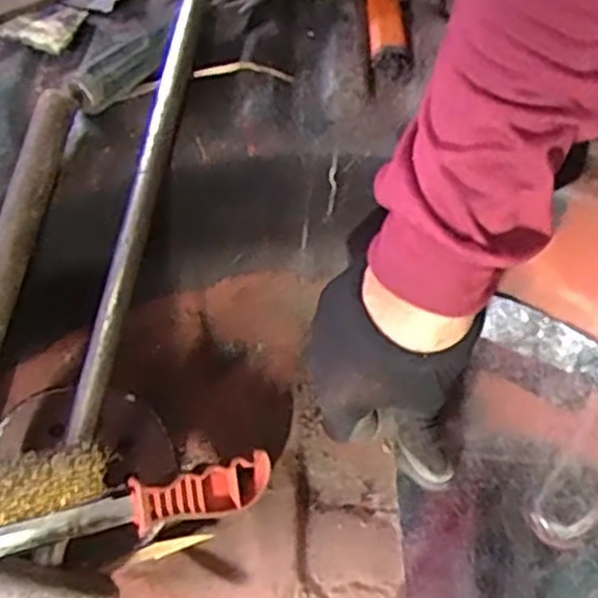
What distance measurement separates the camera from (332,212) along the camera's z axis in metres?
0.54

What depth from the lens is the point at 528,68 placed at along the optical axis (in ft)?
1.19

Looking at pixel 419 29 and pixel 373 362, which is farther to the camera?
pixel 419 29

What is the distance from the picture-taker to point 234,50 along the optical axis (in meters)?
0.54

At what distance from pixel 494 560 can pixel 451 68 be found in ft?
0.91

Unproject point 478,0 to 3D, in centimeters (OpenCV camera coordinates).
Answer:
(8.4, -14.1, 37.3)

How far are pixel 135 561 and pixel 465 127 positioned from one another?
301 mm

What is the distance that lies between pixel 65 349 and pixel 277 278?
0.16m

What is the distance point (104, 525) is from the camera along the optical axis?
40.1 cm

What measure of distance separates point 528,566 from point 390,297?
0.18 meters

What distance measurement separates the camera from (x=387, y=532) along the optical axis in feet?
1.54

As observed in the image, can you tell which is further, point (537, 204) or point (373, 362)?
point (373, 362)

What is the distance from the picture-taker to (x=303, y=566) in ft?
1.45

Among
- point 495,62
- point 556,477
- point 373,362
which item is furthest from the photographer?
point 556,477

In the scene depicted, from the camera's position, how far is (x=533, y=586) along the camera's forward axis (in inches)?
17.66

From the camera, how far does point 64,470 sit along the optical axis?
1.240 ft

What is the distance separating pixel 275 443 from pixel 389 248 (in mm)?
161

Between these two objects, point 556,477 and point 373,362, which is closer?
point 373,362

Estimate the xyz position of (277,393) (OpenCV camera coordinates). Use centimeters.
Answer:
(-1.5, 6.5, 53.3)

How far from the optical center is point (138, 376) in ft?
1.69

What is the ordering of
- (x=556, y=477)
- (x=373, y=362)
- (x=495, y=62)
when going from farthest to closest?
(x=556, y=477) → (x=373, y=362) → (x=495, y=62)

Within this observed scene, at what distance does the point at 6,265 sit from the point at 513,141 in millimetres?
266

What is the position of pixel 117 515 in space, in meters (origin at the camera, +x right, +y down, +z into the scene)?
(-0.097, 0.116, 0.407)
